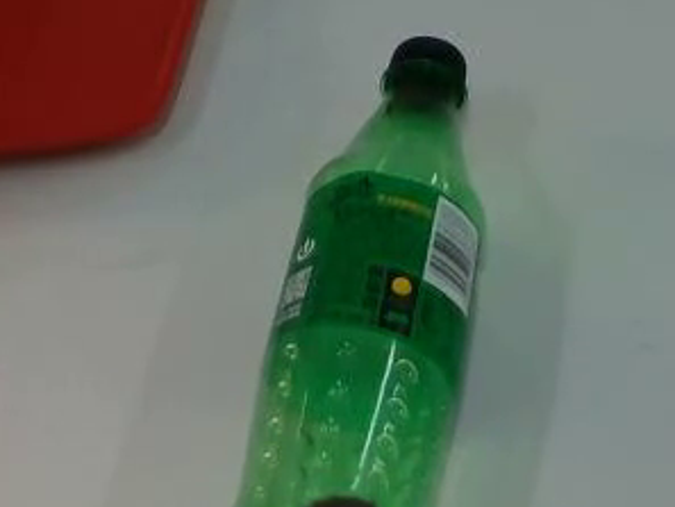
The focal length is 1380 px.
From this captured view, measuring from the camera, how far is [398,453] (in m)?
0.400

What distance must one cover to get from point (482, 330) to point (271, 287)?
0.077 m

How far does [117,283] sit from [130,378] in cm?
4.2

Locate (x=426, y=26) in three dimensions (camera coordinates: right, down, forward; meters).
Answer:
(0.036, -0.094, 0.568)

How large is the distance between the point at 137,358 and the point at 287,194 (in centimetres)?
8.5

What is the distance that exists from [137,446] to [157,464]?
0.010 m

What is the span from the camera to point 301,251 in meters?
0.437

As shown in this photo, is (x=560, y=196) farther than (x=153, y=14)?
No

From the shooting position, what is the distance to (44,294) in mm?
502

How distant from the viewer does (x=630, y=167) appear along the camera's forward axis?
1.669ft

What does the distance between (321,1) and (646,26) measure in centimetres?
13.7

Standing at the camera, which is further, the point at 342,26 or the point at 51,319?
the point at 342,26

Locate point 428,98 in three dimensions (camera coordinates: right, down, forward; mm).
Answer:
(32, -55, 492)

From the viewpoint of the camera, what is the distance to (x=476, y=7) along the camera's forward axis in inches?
22.52

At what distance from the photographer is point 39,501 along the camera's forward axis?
0.450 meters

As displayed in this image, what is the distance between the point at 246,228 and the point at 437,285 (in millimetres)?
113

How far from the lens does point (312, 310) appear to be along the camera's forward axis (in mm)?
411

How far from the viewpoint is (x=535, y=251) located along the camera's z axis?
1.607ft

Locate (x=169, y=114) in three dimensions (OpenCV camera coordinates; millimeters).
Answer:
(-66, -55, 552)

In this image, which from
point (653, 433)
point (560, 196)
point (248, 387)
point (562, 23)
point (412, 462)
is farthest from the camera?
point (562, 23)

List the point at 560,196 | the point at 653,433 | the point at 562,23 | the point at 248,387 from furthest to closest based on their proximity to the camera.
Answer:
the point at 562,23 > the point at 560,196 > the point at 248,387 > the point at 653,433

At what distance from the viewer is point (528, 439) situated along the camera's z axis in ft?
1.453
